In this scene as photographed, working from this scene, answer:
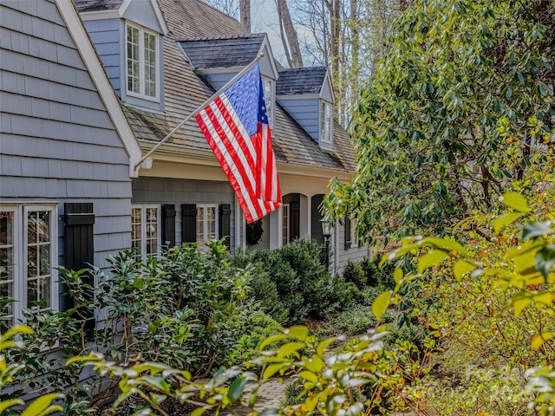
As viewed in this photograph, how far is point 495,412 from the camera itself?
17.7 feet

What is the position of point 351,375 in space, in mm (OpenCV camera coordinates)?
(239, 542, 2037)

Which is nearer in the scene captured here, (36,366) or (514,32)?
(36,366)

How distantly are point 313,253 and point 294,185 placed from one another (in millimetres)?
2144

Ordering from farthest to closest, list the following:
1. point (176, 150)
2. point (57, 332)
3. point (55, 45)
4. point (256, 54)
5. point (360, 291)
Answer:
point (360, 291), point (256, 54), point (176, 150), point (55, 45), point (57, 332)

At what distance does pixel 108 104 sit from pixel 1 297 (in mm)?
3088

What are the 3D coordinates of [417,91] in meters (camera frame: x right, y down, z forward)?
(1.91, -1.59, 8.61)

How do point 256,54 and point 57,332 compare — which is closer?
point 57,332

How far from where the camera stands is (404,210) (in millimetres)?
8031

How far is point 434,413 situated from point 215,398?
13.8 feet

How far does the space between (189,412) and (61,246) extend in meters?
2.54

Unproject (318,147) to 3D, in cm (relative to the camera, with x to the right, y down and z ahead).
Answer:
(118, -172, 1803)

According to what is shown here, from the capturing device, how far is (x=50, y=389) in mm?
6305

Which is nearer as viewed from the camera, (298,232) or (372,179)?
(372,179)

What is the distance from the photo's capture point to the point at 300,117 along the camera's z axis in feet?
60.3

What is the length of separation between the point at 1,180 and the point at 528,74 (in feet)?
21.6

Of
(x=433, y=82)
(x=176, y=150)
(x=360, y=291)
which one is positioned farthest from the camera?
(x=360, y=291)

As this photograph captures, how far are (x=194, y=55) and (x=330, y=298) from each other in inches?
258

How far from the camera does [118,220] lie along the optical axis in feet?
27.0

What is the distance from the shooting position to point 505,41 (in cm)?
881

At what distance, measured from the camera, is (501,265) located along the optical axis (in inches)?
192

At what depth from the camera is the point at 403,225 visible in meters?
8.34

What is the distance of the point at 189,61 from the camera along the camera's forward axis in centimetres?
1423
